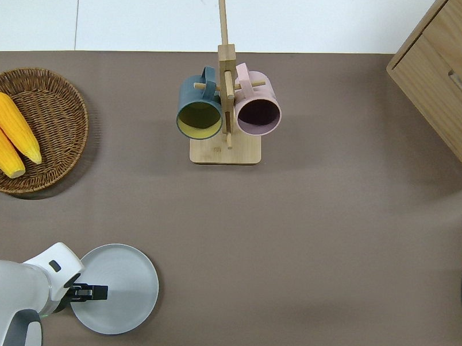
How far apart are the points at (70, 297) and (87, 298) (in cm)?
6.1
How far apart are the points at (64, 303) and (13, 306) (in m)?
0.162
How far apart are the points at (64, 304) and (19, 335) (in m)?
0.169
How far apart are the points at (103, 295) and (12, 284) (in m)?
0.255
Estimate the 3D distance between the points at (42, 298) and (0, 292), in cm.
10.0
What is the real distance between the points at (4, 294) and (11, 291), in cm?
1.2
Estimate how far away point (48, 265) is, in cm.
63.6
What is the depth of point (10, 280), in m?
0.523
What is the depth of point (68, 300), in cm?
69.7
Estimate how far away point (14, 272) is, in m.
0.542
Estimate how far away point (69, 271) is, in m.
0.639
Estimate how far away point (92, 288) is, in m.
0.724
